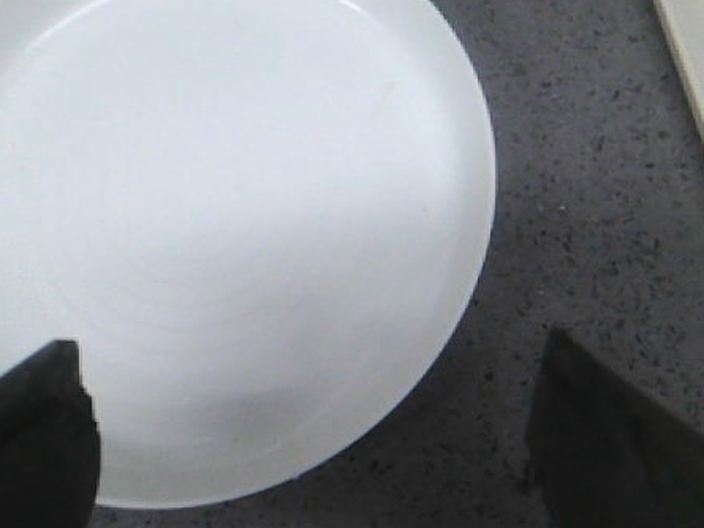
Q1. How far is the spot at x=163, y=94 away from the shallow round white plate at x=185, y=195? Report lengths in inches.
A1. About 1.4 inches.

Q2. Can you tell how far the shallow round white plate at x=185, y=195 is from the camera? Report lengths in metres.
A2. About 0.241 metres.

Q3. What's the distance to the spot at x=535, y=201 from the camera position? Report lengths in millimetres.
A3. About 237 millimetres.

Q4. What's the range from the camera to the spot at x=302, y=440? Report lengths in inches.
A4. About 8.4 inches.

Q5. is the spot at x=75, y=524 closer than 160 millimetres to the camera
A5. Yes.

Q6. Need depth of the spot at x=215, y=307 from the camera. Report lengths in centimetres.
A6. About 23.2 centimetres.

